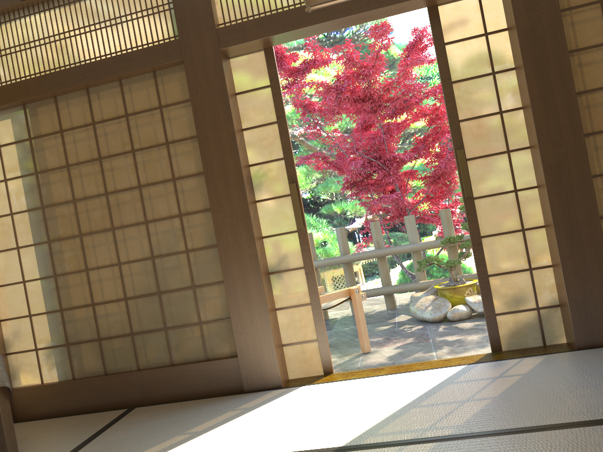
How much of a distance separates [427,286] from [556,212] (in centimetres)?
286

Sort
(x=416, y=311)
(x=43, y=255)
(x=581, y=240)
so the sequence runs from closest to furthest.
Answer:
(x=581, y=240) < (x=43, y=255) < (x=416, y=311)

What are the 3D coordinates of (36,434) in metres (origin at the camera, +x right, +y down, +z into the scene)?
(-1.69, 1.33, 3.32)

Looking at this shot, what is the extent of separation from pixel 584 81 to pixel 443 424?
2.15 meters

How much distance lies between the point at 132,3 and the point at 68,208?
1492mm

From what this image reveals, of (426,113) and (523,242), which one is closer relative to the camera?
(523,242)

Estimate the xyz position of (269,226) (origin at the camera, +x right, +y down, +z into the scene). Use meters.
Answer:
(-0.21, 0.00, 3.56)

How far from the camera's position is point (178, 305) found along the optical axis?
3.58 m

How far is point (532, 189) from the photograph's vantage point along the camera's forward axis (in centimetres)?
325

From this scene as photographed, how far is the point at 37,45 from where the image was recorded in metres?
3.72

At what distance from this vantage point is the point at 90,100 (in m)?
3.65

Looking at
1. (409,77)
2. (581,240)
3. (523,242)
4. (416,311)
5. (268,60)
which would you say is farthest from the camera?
(409,77)

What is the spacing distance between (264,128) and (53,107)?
1.53 metres

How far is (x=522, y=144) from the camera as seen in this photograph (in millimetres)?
3256

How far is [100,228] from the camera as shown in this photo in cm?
367

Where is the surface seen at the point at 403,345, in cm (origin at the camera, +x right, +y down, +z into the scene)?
(83, 98, 427)

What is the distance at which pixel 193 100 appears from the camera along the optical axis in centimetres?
342

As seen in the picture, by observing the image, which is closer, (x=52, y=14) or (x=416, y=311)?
(x=52, y=14)

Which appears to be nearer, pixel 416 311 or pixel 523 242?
pixel 523 242

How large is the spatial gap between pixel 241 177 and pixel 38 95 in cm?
158

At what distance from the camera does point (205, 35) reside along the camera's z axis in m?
3.39

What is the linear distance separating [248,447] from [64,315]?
195cm

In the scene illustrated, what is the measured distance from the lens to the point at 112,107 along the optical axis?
3.63 meters
